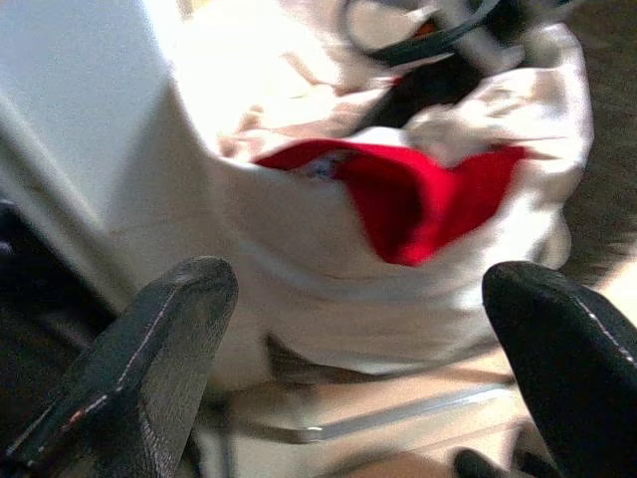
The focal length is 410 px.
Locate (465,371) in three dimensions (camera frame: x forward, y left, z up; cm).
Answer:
(86.3, -30.9, -27.4)

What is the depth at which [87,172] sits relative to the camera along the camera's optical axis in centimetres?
37.9

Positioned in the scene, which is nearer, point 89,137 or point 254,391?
point 89,137

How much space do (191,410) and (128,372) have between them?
0.085 feet

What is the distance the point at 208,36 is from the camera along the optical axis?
39.2cm

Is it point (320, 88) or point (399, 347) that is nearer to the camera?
point (399, 347)

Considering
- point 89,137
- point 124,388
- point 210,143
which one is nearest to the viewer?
point 124,388

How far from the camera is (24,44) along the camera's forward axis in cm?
28.5

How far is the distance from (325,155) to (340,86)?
14.17 inches

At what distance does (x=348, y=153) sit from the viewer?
0.211m

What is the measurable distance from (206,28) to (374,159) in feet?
0.937

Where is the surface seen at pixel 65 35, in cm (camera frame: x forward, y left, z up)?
(28.8, 18.6, 15.2)

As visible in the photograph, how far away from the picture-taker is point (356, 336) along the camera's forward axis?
40.0 cm

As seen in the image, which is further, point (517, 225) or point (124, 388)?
point (517, 225)

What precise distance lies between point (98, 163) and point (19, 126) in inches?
2.55

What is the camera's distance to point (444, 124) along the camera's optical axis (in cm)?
29.1

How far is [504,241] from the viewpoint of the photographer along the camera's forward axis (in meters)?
0.306

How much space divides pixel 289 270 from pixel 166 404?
0.817 feet

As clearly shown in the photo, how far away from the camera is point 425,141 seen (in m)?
0.282

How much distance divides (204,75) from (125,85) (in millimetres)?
72

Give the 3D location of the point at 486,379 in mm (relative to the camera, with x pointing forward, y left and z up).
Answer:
(852, -350, -287)

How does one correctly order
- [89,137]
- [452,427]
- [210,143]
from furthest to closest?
[452,427] → [89,137] → [210,143]

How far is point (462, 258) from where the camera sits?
11.35 inches
